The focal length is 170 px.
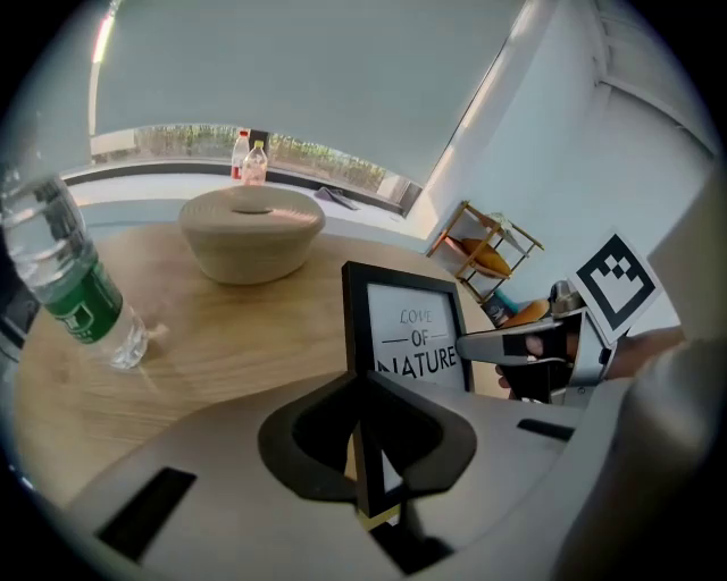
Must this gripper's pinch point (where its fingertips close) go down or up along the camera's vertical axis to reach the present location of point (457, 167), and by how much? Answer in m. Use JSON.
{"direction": "up", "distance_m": 0.811}

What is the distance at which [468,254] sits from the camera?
43.19 inches

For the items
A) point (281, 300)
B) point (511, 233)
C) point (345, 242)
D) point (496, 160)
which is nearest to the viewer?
point (281, 300)

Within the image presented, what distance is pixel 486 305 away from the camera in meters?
1.675

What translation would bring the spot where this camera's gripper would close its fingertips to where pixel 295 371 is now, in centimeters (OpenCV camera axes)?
(-8.7, 4.3, 7.0)

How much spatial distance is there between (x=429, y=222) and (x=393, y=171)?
409mm

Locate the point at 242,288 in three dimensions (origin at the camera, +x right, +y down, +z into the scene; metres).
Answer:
(-0.180, 0.000, 0.223)

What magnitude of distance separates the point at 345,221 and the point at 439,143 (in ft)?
2.578

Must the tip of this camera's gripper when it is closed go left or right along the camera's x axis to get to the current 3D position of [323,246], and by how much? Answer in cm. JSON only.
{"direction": "left", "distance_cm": 10.5}

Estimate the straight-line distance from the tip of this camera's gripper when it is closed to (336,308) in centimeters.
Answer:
17.5

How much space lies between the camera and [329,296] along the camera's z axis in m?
0.286

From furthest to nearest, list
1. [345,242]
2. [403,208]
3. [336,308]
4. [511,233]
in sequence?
[403,208]
[511,233]
[345,242]
[336,308]

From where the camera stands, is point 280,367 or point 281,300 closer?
point 280,367

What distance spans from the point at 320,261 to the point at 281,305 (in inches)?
5.58

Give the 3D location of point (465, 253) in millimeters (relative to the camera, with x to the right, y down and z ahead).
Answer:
(657, -228, 1013)

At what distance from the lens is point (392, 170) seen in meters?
0.872

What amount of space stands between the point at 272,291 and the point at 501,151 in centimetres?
134.6

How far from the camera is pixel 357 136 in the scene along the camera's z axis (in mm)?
677

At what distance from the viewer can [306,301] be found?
25.9 centimetres

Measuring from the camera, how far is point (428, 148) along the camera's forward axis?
2.687ft

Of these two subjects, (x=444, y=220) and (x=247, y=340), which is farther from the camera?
(x=444, y=220)

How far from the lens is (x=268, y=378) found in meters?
0.162

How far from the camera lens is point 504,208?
108.3 centimetres

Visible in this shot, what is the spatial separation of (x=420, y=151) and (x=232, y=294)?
1.146 metres

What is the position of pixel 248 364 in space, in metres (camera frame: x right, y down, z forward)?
(-0.129, 0.086, 0.161)

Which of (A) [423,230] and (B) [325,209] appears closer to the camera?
(B) [325,209]

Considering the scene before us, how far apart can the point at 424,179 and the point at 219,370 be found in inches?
50.66
